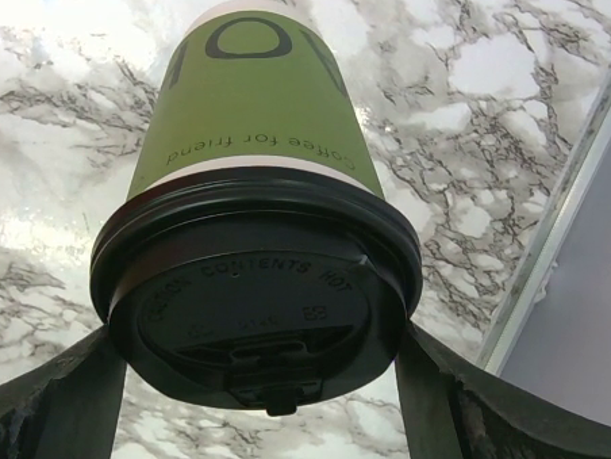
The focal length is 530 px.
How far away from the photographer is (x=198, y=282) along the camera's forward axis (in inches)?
4.55

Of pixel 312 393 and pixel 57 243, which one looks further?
pixel 57 243

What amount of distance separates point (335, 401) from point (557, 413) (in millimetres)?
322

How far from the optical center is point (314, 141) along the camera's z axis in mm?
134

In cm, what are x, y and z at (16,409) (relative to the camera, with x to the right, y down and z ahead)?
(-4.7, 2.9, 8.3)

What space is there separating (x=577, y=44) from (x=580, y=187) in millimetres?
95

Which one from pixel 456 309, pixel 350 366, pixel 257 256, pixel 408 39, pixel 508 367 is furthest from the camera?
pixel 508 367

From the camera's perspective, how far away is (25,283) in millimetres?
355

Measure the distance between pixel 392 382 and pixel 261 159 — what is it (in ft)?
1.005

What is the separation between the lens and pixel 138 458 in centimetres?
38.9

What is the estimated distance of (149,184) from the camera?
128mm

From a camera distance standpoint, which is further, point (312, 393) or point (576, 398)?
point (576, 398)

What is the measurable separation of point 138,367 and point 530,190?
309 mm

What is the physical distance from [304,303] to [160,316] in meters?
0.034

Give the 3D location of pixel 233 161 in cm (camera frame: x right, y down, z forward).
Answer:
(-1.7, -1.5, 12.2)

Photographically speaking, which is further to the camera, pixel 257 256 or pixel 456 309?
pixel 456 309

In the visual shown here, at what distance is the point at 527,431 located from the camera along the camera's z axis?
7.3 cm

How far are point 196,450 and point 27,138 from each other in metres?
0.251

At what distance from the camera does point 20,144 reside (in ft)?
1.102

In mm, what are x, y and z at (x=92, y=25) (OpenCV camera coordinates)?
(-130, -124, 325)

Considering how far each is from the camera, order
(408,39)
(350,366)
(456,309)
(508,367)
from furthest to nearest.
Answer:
1. (508,367)
2. (456,309)
3. (408,39)
4. (350,366)

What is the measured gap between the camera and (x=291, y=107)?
14.1 cm

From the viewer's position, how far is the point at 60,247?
1.153 feet
